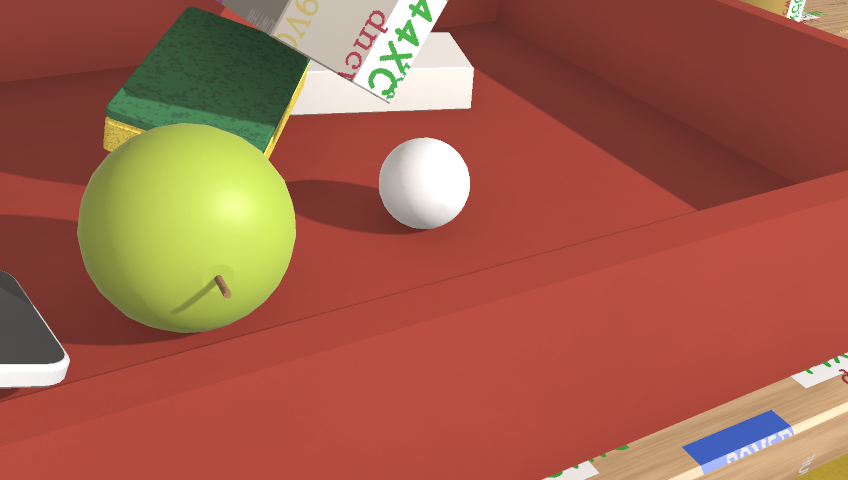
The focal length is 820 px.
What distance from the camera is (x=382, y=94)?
0.35 m

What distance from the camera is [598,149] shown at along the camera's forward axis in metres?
0.44

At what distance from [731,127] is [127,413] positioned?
1.239 ft

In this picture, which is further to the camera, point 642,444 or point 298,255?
point 298,255

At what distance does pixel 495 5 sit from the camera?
0.62m

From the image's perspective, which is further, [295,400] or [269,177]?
[269,177]

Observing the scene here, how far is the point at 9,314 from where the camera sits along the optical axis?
26.6cm

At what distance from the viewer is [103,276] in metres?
0.26

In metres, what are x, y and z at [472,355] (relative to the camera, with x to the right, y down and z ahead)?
(0.012, 0.029, 0.205)

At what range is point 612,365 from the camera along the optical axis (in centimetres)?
23.7

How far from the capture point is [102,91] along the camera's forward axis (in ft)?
1.57

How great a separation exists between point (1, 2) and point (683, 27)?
385 millimetres

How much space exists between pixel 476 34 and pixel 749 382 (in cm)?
38.2

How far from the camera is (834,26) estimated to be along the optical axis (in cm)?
66.9

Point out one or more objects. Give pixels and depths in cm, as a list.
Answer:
- sponge (210,83): 38.2 cm

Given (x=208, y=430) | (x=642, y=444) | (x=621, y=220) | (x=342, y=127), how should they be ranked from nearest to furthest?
(x=208, y=430)
(x=642, y=444)
(x=621, y=220)
(x=342, y=127)

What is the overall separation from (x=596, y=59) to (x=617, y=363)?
34.0cm

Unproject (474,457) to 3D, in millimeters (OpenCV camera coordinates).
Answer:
(14, 60, 227)
